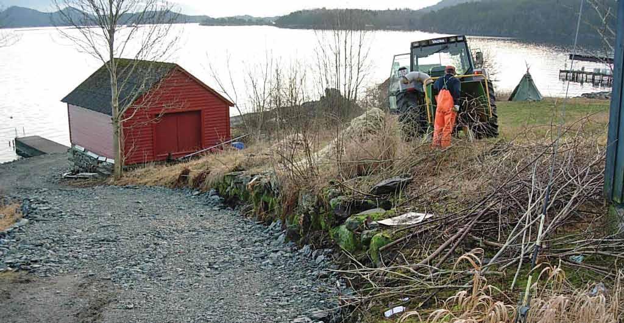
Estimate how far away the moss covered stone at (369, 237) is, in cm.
814.8
